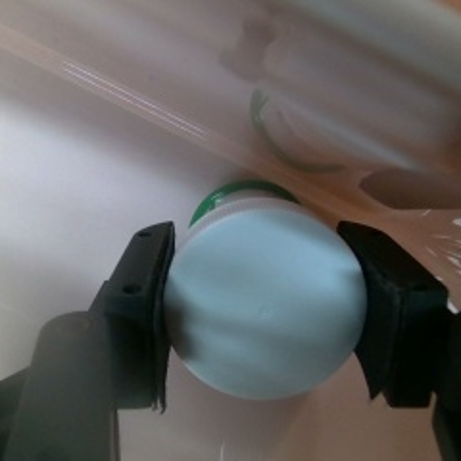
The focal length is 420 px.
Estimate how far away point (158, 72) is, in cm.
13.7
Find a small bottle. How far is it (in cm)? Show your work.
Position in the image: (266, 289)
Opposite edges: (188, 366), (328, 226)
Size in the image = √((328 - 188)² + (366 - 226)²) = 198 px
Real size ≈ 3.9 cm
Depth = focal length · real size / size in the image = 420 · 3.9 / 198 = 8.3 cm
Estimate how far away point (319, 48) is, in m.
0.137
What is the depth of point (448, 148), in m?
0.144
